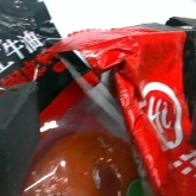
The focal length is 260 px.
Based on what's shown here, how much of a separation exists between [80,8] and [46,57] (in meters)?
0.06

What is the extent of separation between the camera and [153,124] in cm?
9.1

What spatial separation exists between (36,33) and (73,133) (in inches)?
2.34

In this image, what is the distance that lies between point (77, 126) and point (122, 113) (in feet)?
0.12

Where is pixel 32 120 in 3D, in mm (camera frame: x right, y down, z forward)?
(-23, 8, 92)

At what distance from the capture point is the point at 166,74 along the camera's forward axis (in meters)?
0.10

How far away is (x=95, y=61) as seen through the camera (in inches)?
3.01

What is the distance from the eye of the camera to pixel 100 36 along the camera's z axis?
0.295 ft

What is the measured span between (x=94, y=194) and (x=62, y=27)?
0.11 metres

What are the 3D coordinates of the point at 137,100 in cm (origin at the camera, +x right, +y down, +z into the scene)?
(1.2, 0.1, 8.2)

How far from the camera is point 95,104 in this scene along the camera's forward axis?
123 mm

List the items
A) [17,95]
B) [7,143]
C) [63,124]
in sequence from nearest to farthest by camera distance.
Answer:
1. [7,143]
2. [17,95]
3. [63,124]

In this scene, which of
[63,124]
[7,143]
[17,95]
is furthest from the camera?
[63,124]

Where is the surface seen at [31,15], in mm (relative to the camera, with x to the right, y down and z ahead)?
(-35, -43, 137)

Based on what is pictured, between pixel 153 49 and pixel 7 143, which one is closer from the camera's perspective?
pixel 7 143

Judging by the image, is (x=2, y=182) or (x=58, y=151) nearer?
(x=2, y=182)

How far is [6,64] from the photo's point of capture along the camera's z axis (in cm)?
12.5

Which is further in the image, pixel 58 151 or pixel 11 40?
pixel 11 40

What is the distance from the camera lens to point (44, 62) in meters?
0.13

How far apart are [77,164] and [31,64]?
2.31 inches

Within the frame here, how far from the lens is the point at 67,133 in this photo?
0.11 m

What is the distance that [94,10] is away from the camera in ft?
0.61

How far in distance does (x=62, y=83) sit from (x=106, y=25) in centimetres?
7.3
